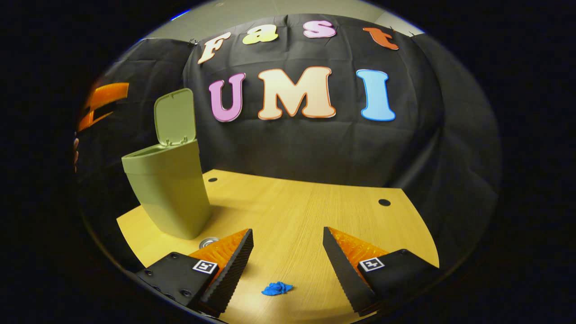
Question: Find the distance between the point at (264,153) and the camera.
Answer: 71 centimetres.

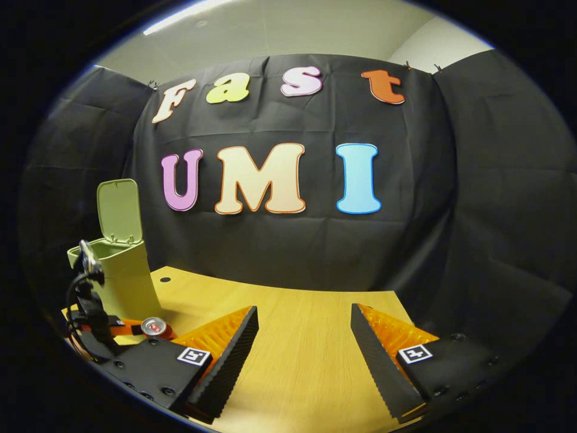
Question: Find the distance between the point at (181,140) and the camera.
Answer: 76 centimetres.

